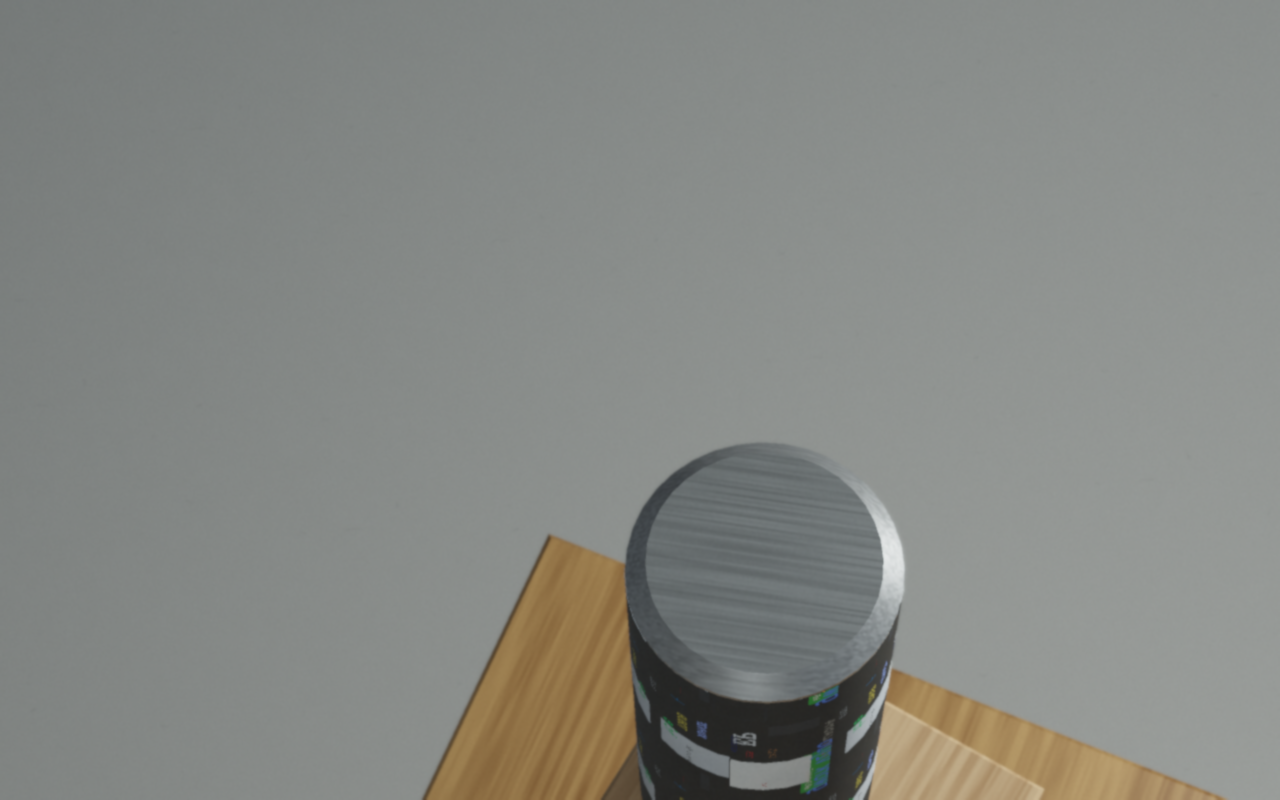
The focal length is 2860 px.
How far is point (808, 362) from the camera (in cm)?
168.9
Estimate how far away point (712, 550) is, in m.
0.541
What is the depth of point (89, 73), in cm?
178.7
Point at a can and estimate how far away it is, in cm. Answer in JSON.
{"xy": [761, 627], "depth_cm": 53.4}
